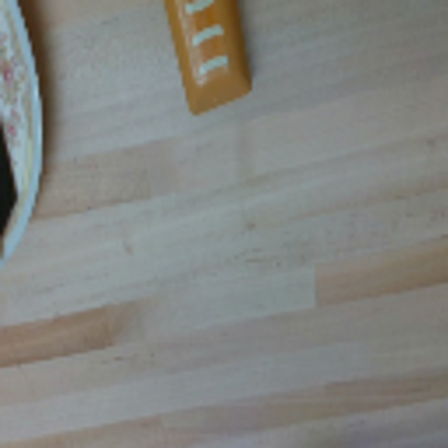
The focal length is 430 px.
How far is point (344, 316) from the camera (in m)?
0.399
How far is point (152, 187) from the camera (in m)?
0.358
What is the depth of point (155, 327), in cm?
40.6
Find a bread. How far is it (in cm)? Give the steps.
Location: (208, 54)
Edges: (181, 57), (242, 43)
Apparent span = sqrt((242 - 181)^2 + (57 - 43)^2) = 63 px
Real span ≈ 4.3 cm
Distance = focal length * real span / apparent span = 430 * 4.3 / 63 = 29.3 cm
